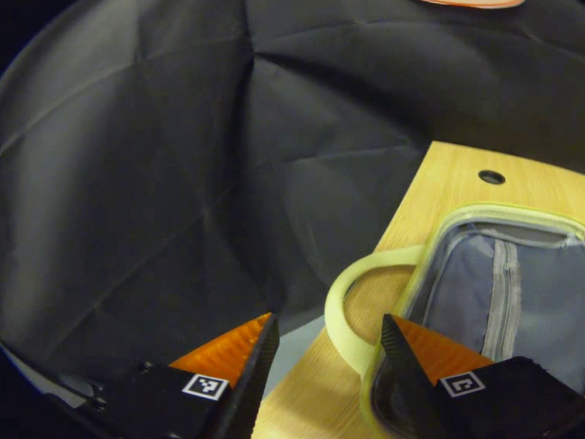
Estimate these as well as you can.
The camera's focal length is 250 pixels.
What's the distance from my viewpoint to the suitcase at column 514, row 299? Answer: around 6.5in
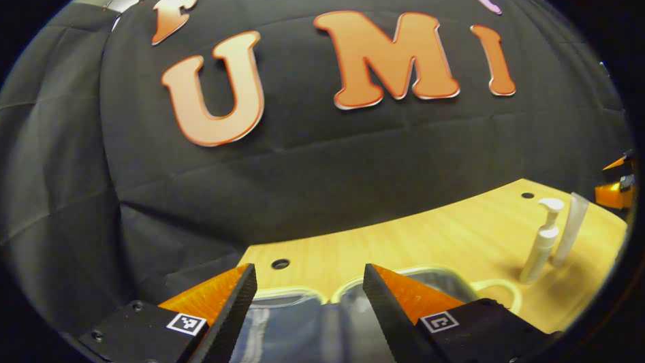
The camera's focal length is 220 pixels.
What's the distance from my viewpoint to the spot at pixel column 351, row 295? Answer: around 13.9in
